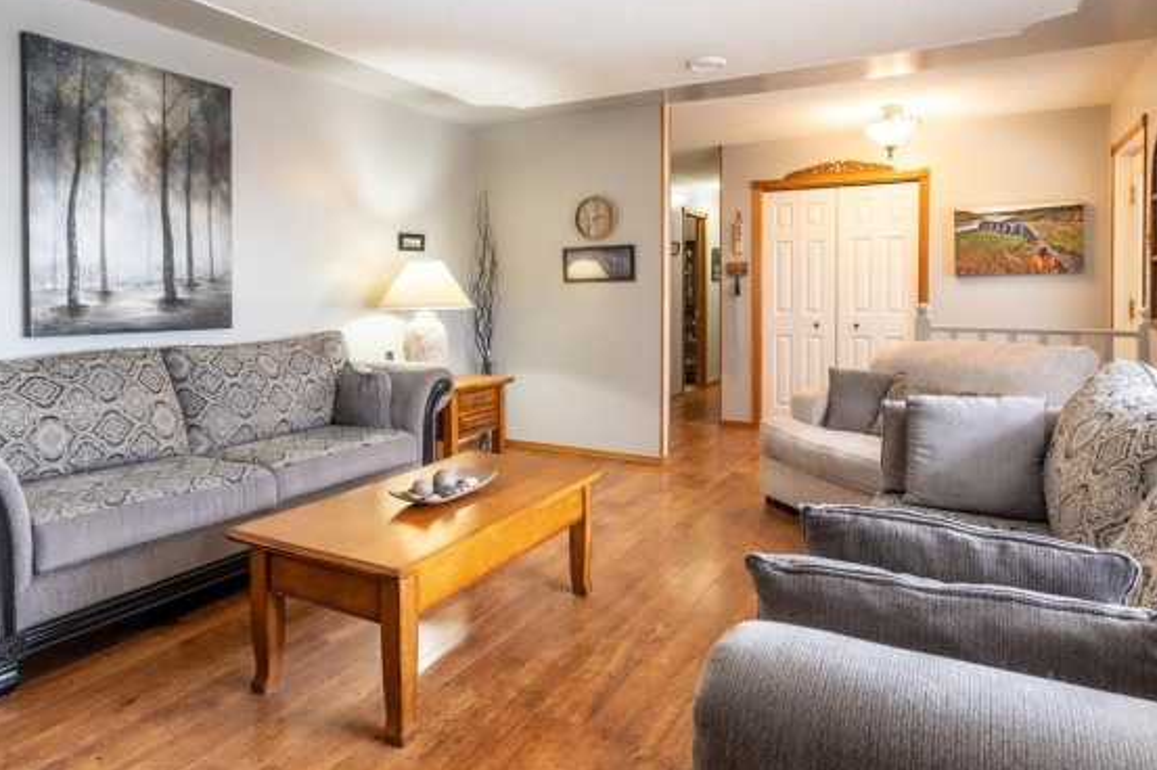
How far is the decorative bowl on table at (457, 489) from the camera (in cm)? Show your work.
Opposite edges: (405, 504), (497, 471)
True span ≈ 31.8 cm
Span in pixels = sqrt((497 - 405)^2 + (504 - 471)^2) = 98 px
Focal length ≈ 720 px
Depth = focal length * true span / span in pixels = 720 * 31.8 / 98 = 233.6 cm
